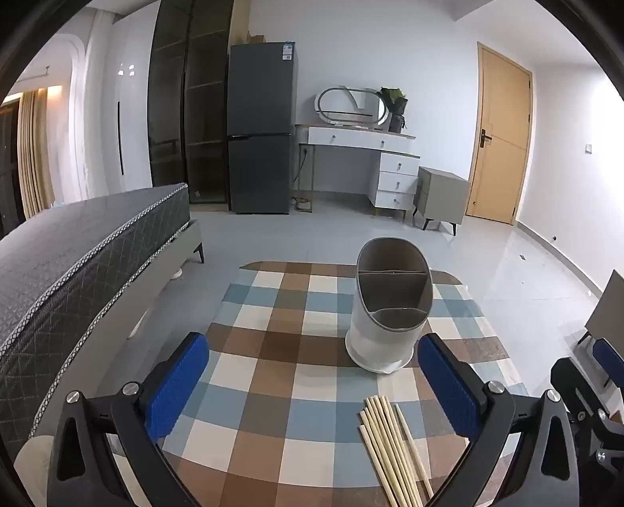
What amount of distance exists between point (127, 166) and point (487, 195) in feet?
12.831

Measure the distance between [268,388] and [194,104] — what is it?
2.110 m

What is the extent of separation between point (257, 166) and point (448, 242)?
158.4cm

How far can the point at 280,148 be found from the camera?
1699 millimetres

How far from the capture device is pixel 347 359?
0.366 m

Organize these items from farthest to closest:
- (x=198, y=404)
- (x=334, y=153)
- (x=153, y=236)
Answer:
(x=334, y=153), (x=153, y=236), (x=198, y=404)

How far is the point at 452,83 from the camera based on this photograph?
1.741m

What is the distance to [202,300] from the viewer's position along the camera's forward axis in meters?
1.000

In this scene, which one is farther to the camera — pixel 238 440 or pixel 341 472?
pixel 238 440

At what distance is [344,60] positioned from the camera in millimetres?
1740

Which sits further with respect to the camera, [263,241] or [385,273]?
[263,241]

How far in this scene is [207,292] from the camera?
3.445 ft

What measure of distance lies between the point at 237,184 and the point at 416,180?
1.462 m

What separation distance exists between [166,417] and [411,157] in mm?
2092

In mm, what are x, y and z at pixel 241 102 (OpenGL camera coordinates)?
(-513, 1119, -1502)

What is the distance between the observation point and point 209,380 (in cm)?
31.3

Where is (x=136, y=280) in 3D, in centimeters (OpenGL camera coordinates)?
(-60.5, -8.4, -68.5)

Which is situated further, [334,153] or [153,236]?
[334,153]

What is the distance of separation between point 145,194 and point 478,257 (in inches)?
83.84

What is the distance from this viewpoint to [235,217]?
189.5 cm

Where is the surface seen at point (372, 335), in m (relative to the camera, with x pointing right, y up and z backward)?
(0.081, -0.108, -0.306)

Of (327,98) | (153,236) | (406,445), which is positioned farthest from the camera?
(327,98)

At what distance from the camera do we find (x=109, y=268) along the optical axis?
55.9cm
